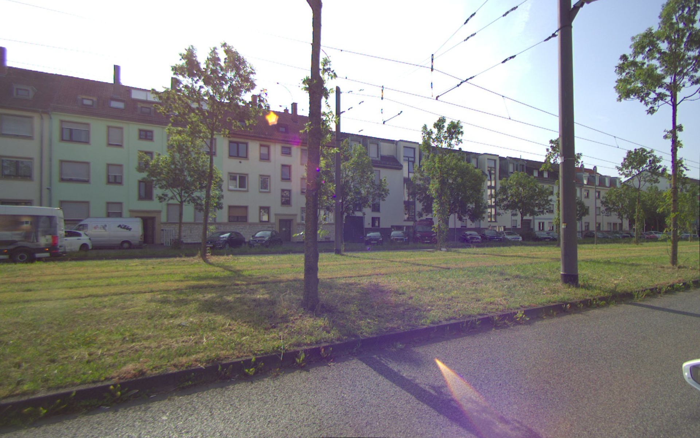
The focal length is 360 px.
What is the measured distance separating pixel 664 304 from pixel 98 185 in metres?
36.1

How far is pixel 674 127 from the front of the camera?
1202cm

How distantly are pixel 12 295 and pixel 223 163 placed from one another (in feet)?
99.4

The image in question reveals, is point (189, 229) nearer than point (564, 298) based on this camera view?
No

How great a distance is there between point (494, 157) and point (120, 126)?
161 feet

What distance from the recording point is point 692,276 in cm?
961

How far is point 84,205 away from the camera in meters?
29.8

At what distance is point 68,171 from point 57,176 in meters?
0.83

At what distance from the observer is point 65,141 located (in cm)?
2900

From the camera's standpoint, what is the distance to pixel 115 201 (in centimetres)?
3079

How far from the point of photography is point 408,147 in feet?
161

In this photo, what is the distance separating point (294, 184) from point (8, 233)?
82.8 feet

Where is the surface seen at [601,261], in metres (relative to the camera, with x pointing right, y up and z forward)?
(9.03, -1.40, 13.00)

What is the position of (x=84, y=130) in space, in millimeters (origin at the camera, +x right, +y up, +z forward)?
(-25224, 8260, 33697)

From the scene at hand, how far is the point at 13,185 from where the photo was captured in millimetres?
27385

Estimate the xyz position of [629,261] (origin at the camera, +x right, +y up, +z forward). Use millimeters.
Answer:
(9990, -1379, 12971)

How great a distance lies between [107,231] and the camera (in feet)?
91.3

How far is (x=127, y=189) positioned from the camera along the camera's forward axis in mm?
31050

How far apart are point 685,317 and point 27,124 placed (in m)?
38.9

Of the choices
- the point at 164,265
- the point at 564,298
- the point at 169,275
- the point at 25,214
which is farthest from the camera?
the point at 25,214

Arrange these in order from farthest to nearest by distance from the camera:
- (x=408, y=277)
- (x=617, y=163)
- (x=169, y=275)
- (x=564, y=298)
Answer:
(x=617, y=163)
(x=169, y=275)
(x=408, y=277)
(x=564, y=298)

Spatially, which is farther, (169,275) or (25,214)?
(25,214)
